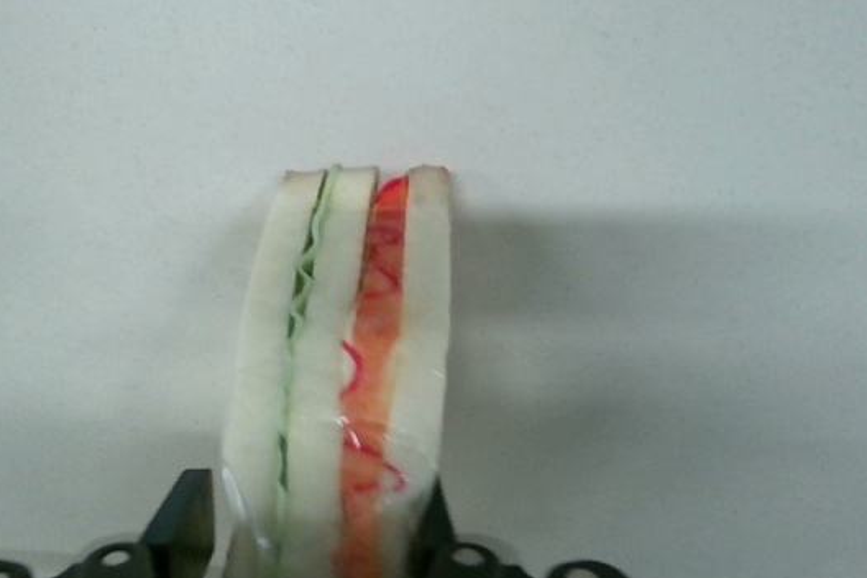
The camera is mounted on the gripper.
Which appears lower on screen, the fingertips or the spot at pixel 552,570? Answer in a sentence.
In the camera image, the spot at pixel 552,570 appears lower than the fingertips.

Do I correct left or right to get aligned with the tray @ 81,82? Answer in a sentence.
To center on the tray @ 81,82, the arm must translate left.

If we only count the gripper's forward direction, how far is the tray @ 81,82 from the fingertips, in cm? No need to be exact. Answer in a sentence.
In the gripper's forward direction, the gap from the tips to the tray @ 81,82 measures 3 centimeters.

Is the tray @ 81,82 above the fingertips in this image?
Yes.

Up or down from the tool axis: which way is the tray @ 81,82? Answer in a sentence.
To aim directly at the tray @ 81,82, the end effector must shift, in its own frame, up.

